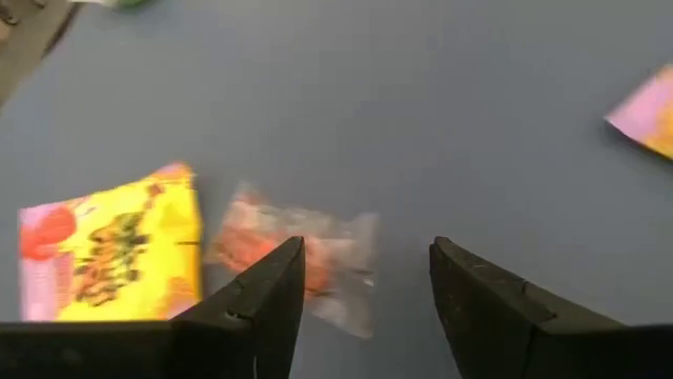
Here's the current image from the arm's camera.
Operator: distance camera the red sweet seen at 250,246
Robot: Approximately 131 mm
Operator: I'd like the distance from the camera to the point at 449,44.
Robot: Approximately 156 mm
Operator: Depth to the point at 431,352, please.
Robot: Approximately 101 mm
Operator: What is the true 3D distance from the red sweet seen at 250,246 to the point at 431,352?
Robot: Approximately 74 mm
